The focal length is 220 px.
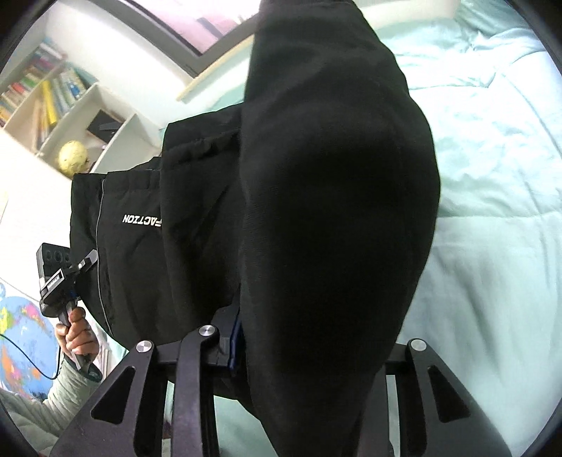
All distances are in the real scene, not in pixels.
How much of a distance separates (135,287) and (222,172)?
0.447ft

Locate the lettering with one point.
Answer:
(140, 220)

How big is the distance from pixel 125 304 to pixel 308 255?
20.4cm

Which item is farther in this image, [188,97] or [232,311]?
[188,97]

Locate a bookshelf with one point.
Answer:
[53,105]

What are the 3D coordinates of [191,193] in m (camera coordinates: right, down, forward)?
(-0.068, -0.032, 0.160)

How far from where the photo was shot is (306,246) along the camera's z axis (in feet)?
0.20

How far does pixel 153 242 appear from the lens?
0.18m

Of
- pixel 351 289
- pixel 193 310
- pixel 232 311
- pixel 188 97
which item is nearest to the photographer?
pixel 351 289

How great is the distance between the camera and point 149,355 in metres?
0.06

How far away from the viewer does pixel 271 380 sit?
6.1cm

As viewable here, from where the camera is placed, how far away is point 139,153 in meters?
1.17

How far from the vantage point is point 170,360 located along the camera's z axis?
0.06m

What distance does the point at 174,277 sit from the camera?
0.483ft

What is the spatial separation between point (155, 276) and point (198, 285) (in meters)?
0.06

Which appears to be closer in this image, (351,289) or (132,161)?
(351,289)

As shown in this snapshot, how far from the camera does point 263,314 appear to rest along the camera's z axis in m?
0.06

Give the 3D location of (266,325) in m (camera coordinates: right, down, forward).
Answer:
(-0.003, 0.028, 0.061)

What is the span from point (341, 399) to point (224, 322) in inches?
2.26
